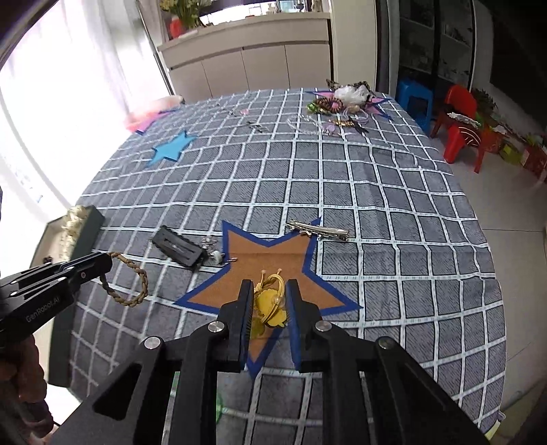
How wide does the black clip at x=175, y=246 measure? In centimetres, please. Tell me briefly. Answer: 2.7 centimeters
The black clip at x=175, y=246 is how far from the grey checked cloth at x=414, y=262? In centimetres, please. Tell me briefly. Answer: Approximately 25.2 centimeters.
